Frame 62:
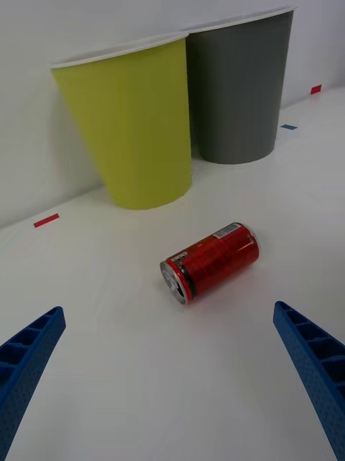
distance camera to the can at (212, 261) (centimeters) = 29.3
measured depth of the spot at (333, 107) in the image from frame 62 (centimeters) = 70.8
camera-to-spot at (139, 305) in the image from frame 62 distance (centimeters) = 31.9
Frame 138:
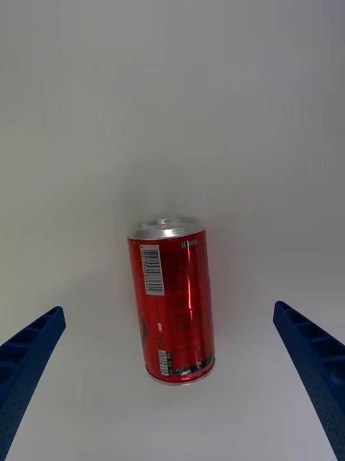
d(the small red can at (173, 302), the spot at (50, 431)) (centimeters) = 23.4
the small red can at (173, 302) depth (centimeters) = 17.5
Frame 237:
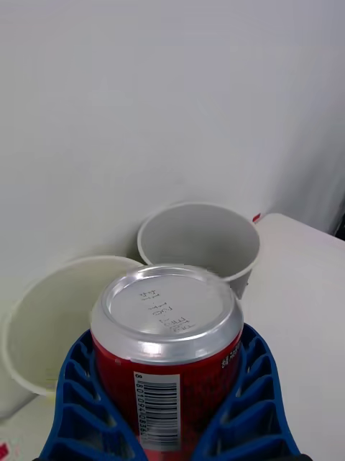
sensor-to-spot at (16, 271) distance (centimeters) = 37.7
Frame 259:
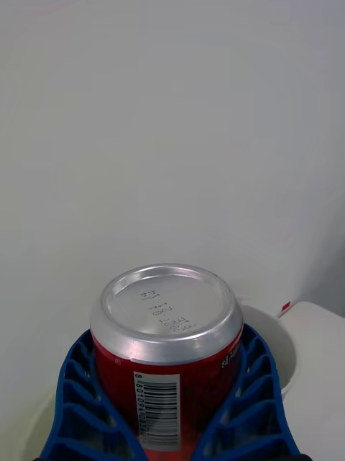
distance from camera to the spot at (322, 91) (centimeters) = 55.5
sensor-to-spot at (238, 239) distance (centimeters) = 55.2
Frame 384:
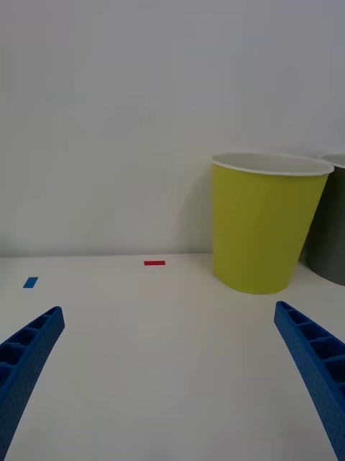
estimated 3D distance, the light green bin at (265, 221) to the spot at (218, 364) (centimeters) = 22.5
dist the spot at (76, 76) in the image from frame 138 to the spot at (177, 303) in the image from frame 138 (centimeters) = 18.0
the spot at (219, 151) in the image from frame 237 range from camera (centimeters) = 58.1
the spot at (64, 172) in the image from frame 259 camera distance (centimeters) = 30.5
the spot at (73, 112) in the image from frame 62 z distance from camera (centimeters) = 40.5
